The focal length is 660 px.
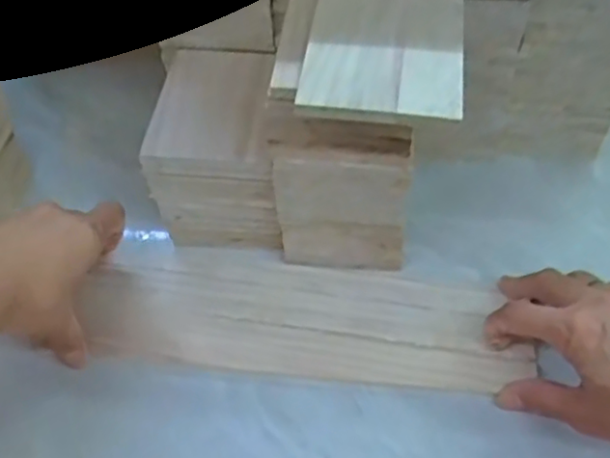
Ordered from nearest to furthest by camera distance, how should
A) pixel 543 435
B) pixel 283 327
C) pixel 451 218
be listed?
1. pixel 543 435
2. pixel 283 327
3. pixel 451 218

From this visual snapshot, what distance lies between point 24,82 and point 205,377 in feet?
1.191

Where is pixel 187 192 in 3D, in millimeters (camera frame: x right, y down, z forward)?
(-82, -26, 465)

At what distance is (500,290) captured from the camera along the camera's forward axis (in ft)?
1.536

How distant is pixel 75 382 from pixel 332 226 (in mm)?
204

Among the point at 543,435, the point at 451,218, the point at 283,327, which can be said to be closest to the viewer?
the point at 543,435

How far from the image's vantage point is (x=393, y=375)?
0.443 metres

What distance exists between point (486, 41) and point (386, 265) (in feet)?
0.576

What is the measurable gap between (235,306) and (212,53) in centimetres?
19.0

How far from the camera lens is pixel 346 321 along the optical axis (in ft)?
1.518

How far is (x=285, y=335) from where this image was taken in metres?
0.459

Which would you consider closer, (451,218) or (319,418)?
(319,418)

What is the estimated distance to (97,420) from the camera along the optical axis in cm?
43.2

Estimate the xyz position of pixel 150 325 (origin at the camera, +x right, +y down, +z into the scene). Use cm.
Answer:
(-11.0, 6.9, 47.0)

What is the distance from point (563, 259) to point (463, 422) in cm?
16.2

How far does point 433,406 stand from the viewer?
0.431 meters

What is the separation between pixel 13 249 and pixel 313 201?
184 millimetres

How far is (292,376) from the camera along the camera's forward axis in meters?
0.444

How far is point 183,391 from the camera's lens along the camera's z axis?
17.37 inches

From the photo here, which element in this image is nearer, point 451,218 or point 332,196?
point 332,196

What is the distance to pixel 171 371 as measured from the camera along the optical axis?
0.450m

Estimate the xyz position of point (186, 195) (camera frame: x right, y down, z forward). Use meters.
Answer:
(-0.083, -0.024, 0.467)
